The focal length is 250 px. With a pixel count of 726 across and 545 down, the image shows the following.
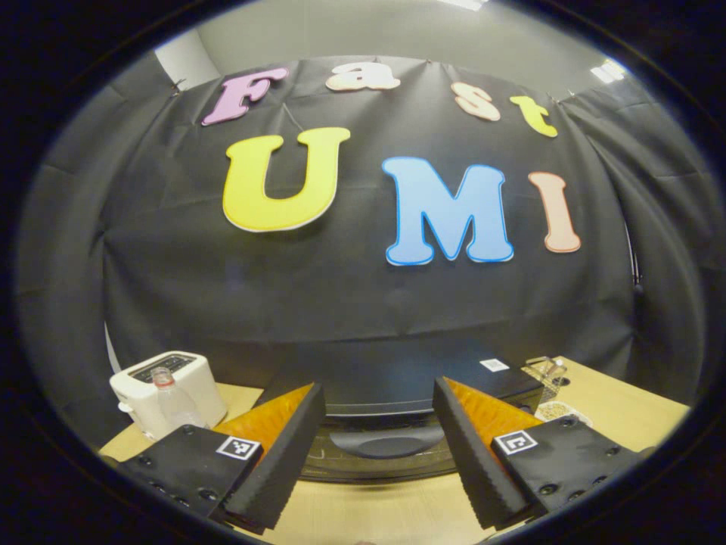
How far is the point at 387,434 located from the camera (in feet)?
0.633

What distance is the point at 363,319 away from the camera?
562 mm

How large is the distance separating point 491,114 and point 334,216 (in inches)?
30.17

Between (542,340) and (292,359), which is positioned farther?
(542,340)

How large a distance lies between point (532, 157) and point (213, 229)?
1.063 m

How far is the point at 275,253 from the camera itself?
1.823ft

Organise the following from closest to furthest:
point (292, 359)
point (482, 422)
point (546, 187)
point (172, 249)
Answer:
point (482, 422)
point (292, 359)
point (172, 249)
point (546, 187)

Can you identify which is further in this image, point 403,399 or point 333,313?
point 333,313

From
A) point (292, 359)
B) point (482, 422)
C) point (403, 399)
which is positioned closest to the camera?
point (482, 422)

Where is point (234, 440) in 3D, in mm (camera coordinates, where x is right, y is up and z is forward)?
(-51, -74, 62)

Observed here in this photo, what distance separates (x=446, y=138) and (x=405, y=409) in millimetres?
771

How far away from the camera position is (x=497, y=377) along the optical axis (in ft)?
0.834

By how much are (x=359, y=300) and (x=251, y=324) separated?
280 millimetres

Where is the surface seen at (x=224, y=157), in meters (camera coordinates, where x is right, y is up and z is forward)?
(-0.410, 0.385, 0.554)

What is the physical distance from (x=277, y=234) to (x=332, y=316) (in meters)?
0.262

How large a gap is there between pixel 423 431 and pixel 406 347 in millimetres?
226

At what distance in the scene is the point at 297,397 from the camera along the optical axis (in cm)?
12.2

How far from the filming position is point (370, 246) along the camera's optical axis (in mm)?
572

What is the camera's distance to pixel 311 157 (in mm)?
565

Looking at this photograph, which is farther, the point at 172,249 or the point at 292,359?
the point at 172,249

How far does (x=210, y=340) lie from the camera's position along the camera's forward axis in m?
0.534

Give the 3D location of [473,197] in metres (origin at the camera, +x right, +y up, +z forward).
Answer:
(0.302, 0.238, 0.590)

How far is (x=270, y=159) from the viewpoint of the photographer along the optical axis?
0.570m
